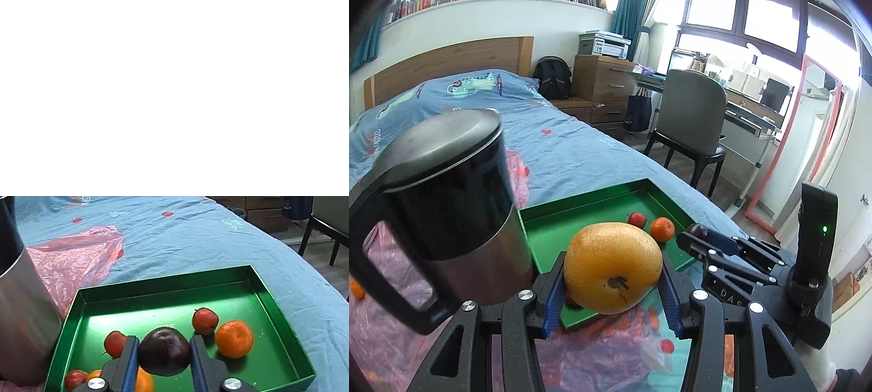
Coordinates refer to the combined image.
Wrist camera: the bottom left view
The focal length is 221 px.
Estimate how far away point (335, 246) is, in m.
1.112
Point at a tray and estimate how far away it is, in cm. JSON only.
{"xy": [265, 327], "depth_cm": 27.6}
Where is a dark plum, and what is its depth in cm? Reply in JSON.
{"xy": [165, 351], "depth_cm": 10.2}
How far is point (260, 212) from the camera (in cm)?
158.3
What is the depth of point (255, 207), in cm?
155.7
